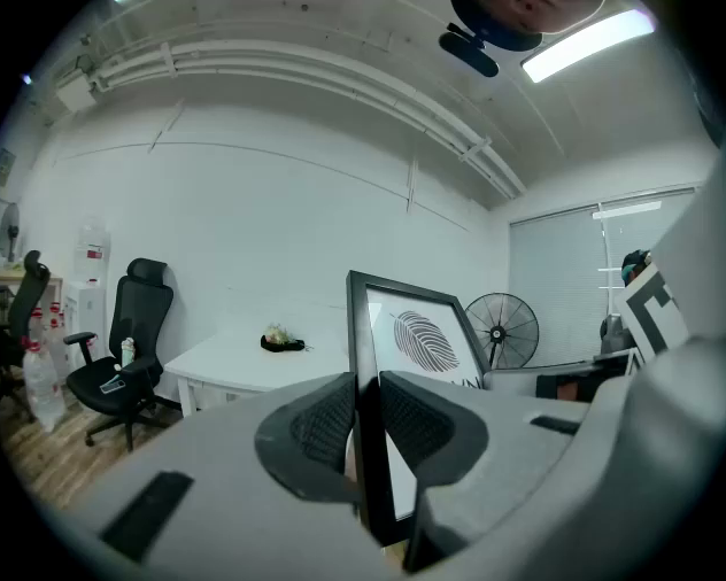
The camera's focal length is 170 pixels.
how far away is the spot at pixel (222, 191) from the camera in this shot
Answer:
38.6 inches from the camera.
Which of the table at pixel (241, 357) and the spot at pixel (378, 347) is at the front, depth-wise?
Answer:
The closer one is the spot at pixel (378, 347).
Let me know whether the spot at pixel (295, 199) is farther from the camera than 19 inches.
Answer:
yes
